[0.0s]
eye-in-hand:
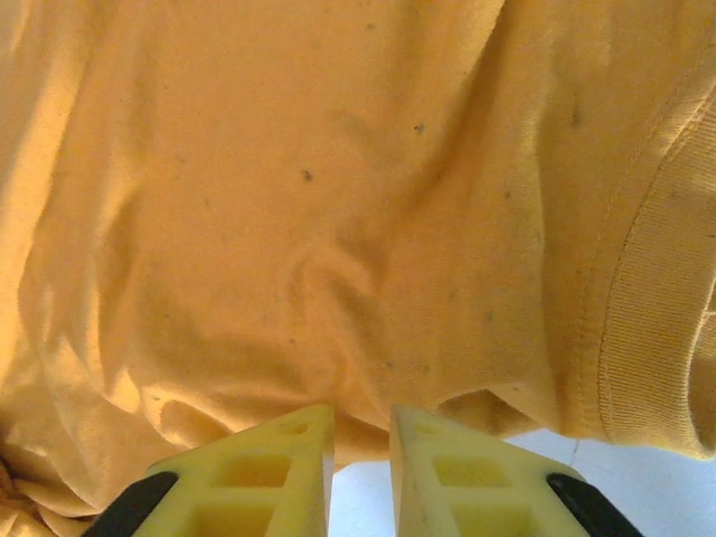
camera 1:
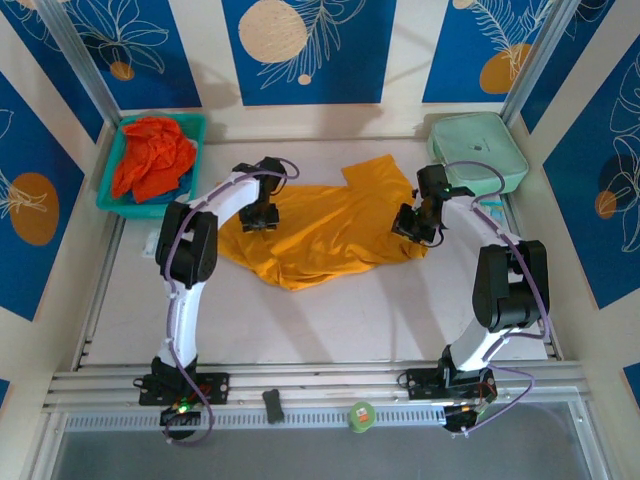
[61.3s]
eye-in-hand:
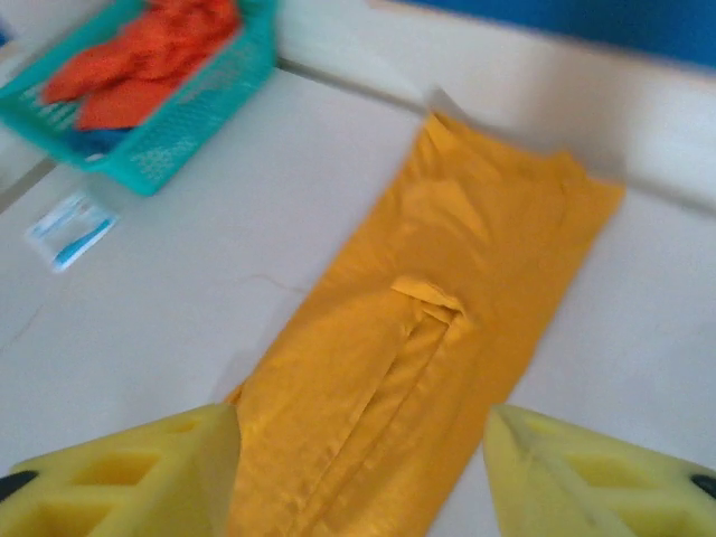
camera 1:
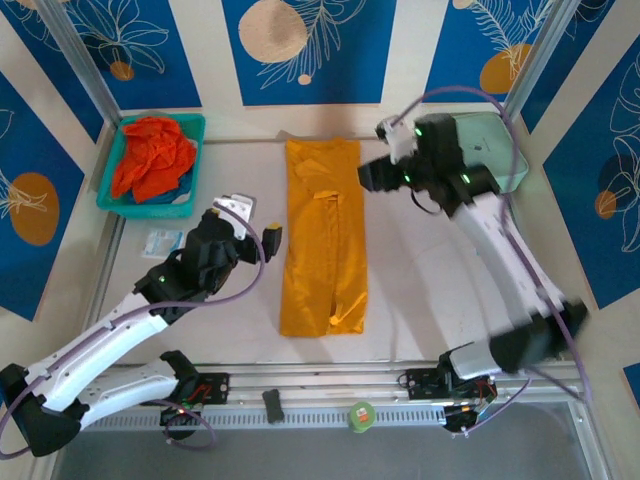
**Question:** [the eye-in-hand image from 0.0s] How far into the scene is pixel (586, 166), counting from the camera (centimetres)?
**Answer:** 12.3 centimeters

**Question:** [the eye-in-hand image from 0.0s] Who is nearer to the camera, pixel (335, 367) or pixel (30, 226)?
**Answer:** pixel (335, 367)

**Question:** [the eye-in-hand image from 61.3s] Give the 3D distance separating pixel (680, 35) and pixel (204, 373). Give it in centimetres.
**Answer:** 52.9 centimeters

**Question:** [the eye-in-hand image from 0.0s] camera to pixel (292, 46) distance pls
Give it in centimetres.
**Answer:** 15.0 centimeters

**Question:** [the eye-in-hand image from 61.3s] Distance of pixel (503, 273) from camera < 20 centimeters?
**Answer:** nope

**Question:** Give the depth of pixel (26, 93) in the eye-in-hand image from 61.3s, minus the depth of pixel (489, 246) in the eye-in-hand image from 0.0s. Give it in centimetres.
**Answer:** 45.7 centimeters

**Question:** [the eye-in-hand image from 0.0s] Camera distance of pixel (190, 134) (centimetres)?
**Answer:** 17.7 centimeters

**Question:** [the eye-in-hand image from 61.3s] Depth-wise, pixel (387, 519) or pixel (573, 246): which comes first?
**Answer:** pixel (387, 519)

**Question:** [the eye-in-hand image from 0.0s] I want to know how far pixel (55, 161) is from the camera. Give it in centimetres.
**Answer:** 21.2 centimeters

